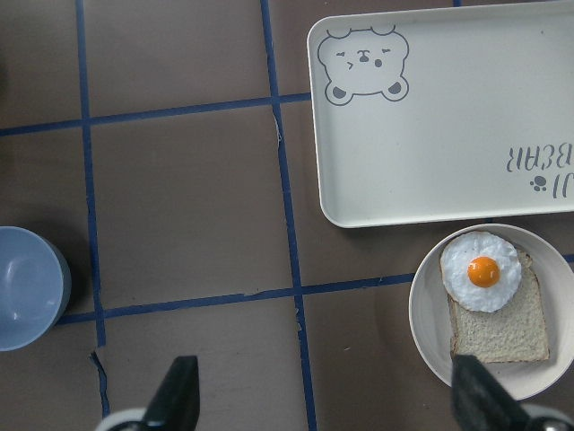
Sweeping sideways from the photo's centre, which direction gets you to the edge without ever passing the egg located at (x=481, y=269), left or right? Left
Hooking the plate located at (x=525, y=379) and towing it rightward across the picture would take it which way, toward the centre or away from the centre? Away from the centre
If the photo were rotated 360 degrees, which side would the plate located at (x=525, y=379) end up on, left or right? Right
